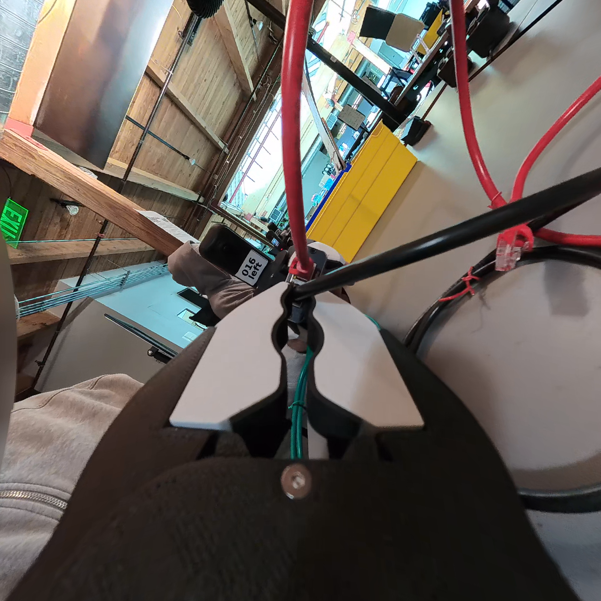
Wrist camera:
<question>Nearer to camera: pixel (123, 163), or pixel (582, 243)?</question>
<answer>pixel (582, 243)</answer>
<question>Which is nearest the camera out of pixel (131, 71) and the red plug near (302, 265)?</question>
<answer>the red plug near (302, 265)</answer>
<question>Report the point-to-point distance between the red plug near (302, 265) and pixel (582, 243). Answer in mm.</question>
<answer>around 137mm</answer>
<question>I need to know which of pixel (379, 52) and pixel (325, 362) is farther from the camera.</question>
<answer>pixel (379, 52)</answer>
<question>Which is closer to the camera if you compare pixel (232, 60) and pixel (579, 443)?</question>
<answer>pixel (579, 443)</answer>
